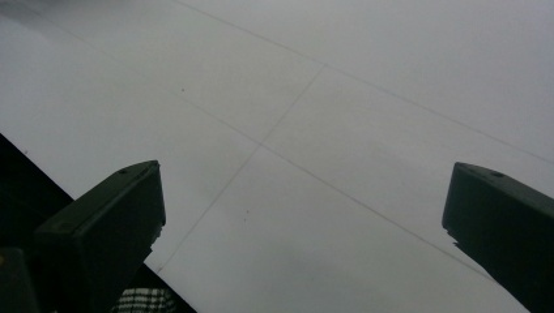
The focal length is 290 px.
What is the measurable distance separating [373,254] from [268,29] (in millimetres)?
215

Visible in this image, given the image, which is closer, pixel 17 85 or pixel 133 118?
pixel 133 118

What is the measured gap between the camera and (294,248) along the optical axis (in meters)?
0.177

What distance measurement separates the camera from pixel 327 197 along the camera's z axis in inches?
7.48

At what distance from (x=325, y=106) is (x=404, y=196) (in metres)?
0.088

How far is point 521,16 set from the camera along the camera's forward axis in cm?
25.1

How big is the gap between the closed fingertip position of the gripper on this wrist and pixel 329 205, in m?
0.084

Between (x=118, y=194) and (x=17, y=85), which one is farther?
(x=17, y=85)

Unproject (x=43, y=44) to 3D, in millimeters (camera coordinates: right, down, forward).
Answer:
(-233, -112, 283)

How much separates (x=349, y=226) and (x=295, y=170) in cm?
5.2

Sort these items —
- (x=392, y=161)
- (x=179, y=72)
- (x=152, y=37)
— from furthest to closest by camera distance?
(x=152, y=37), (x=179, y=72), (x=392, y=161)

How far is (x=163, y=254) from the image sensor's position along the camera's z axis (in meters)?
0.181

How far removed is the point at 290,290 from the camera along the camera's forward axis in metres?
0.167

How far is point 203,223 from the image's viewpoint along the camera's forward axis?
0.188 metres

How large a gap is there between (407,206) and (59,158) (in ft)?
0.849

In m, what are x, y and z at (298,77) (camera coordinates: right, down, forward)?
(0.018, -0.066, 0.238)

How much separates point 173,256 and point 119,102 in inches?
5.63

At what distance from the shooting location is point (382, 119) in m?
0.214

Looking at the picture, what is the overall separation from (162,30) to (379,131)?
0.745 feet

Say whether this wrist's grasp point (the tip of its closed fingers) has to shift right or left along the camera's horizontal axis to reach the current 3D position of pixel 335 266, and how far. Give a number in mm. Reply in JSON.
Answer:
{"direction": "right", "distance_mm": 26}

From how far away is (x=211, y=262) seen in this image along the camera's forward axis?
177 mm

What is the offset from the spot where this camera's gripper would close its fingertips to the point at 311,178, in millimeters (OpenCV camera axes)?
(15, 9, 85)

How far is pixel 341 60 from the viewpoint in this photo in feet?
0.798

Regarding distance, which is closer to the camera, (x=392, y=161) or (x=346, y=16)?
(x=392, y=161)

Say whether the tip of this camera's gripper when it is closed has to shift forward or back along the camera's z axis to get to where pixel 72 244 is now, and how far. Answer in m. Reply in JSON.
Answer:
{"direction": "back", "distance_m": 0.058}

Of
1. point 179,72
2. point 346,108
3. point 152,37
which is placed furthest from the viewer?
point 152,37

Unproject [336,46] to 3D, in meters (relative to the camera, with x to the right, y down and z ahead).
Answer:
(0.053, -0.097, 0.251)
